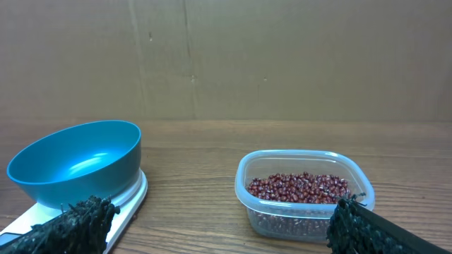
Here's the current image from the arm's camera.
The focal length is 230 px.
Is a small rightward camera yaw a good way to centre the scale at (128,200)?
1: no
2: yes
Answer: 1: no
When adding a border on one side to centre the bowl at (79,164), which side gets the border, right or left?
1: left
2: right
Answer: 1: left
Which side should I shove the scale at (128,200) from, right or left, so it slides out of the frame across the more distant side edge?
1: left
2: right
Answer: 1: left
